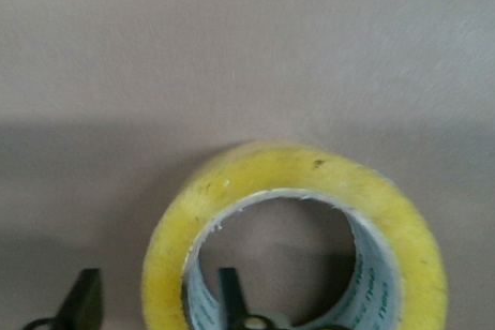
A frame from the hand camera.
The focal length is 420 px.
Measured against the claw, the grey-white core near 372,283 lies right.
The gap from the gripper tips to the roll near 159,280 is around 12 mm.
